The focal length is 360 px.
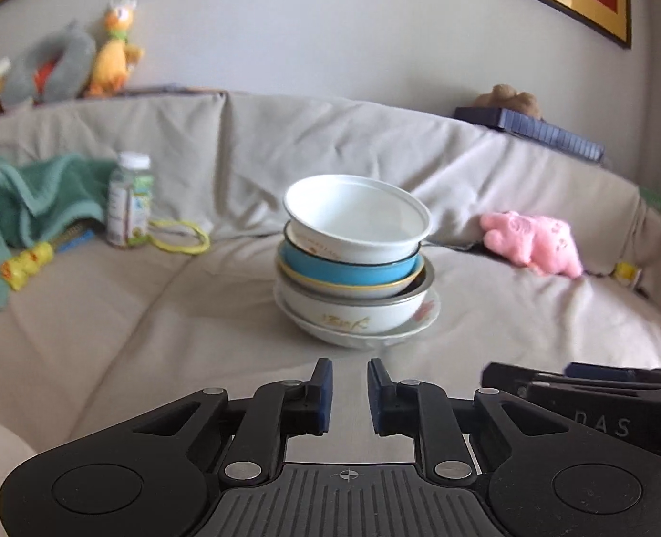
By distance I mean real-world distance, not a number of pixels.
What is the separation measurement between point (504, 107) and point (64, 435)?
3.077ft

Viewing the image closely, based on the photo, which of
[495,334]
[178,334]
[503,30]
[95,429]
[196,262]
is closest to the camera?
[95,429]

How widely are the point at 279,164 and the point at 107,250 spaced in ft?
1.190

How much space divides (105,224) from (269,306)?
38.7 cm

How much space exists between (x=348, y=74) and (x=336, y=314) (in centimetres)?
75.3

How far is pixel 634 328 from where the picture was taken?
439 mm

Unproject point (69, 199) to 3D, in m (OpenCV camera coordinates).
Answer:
(-0.457, -0.124, 0.491)

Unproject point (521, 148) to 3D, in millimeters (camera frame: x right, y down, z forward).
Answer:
(426, -275, 690)

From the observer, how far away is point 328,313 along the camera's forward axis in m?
0.320

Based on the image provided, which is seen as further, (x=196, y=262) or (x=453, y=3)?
(x=453, y=3)

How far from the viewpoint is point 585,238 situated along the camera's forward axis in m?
0.730

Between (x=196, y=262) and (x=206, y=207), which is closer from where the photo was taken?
(x=196, y=262)

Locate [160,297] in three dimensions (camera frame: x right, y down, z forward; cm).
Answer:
(-22.5, 3.6, 43.2)

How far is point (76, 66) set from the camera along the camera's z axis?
641mm

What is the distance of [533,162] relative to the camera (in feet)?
2.291

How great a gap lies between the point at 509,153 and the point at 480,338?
50.7 cm

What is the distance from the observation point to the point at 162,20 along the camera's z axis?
29.05 inches

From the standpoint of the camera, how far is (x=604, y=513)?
36 mm

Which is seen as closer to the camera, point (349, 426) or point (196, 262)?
point (349, 426)

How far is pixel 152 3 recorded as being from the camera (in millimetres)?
714

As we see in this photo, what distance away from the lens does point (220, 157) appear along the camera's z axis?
2.229 ft

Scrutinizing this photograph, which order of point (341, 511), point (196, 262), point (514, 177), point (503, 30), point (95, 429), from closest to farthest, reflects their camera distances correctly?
point (341, 511) → point (95, 429) → point (196, 262) → point (514, 177) → point (503, 30)

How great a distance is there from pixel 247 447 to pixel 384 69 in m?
0.962
